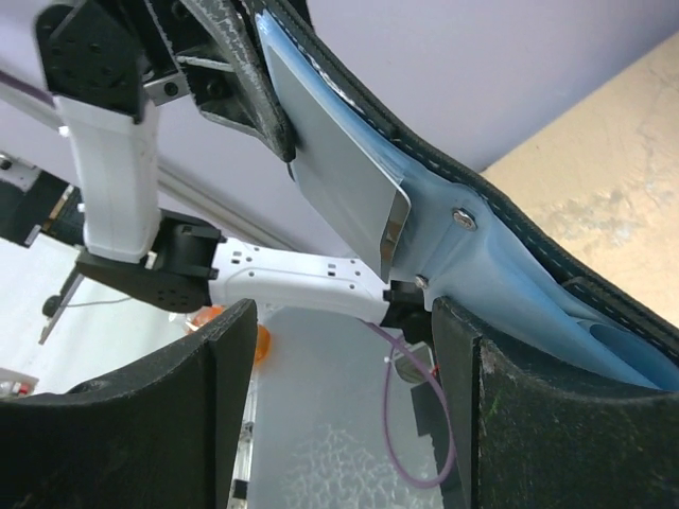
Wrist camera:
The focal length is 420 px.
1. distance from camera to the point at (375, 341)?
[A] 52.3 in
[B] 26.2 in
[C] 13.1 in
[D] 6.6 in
B
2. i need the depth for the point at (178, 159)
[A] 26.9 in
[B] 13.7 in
A
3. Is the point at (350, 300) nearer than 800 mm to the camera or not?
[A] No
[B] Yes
B
